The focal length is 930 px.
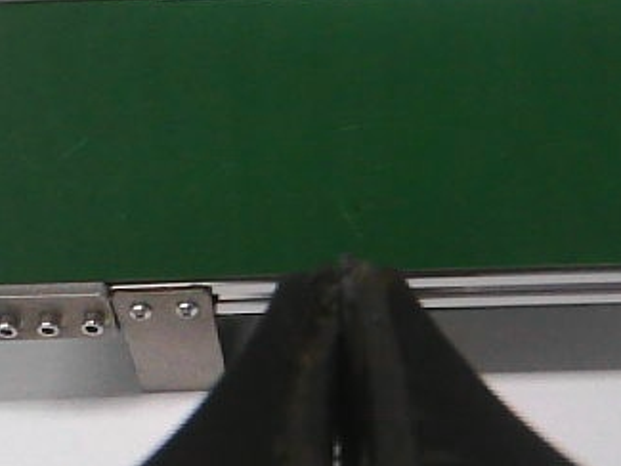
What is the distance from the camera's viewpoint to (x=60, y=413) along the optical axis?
37.1 centimetres

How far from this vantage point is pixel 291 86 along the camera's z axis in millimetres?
373

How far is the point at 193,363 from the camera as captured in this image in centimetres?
35.7

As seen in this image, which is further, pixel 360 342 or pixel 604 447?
pixel 604 447

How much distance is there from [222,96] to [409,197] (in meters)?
0.090

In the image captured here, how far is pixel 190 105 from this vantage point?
0.369 metres

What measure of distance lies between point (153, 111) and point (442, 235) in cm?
12.6

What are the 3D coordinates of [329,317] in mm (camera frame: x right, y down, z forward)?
(2, 9, 106)

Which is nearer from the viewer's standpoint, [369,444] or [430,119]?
[369,444]

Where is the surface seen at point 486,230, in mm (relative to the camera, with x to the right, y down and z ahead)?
(61, -1, 326)

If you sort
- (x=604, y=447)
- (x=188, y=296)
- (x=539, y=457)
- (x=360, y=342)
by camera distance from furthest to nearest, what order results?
(x=604, y=447)
(x=188, y=296)
(x=360, y=342)
(x=539, y=457)

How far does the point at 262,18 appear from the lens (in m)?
0.399

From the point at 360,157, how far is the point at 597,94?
98 millimetres

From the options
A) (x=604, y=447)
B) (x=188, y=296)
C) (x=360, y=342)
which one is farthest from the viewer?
(x=604, y=447)

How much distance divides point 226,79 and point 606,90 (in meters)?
0.152

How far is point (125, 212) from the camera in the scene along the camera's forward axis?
0.339 meters

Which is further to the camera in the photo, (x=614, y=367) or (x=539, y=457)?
(x=614, y=367)

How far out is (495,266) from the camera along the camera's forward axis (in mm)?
317

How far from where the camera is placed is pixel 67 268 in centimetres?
32.5

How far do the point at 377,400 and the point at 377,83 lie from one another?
11.54 inches

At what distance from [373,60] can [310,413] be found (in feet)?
1.005

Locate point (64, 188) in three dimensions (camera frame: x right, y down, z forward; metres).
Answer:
(-0.090, -0.017, 0.347)

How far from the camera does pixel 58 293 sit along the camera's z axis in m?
0.318
